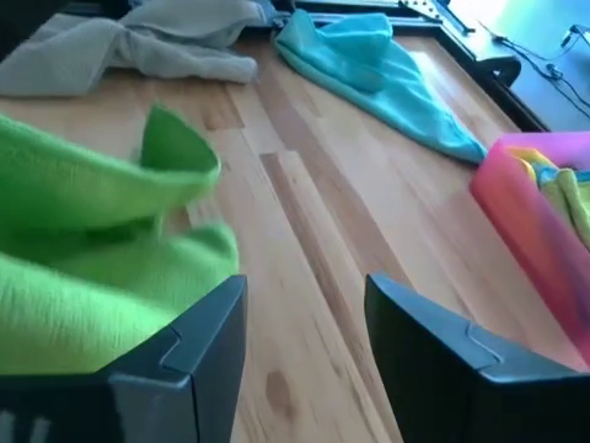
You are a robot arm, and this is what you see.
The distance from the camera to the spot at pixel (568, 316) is 400 mm.
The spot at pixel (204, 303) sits 84 mm from the camera.
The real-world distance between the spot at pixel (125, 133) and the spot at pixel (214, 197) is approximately 112 mm.
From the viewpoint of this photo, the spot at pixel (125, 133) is 381 mm away.
